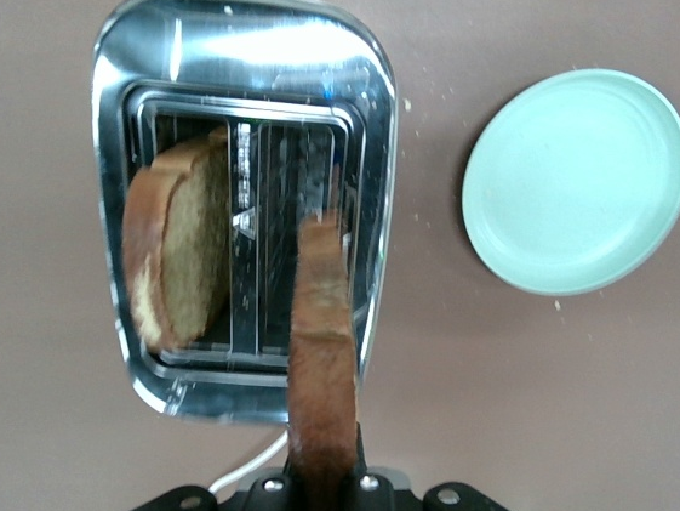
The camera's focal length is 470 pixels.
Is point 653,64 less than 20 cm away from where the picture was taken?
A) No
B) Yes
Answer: A
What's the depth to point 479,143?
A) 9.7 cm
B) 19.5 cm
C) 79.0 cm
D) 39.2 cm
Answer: D
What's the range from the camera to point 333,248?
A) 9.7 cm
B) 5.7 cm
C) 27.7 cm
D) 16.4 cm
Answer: D
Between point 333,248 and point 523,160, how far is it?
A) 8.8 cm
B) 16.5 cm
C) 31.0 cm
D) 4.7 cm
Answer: C
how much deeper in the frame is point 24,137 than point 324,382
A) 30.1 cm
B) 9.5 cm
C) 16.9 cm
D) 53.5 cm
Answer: A
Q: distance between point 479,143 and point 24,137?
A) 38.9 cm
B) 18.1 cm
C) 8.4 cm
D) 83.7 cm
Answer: A
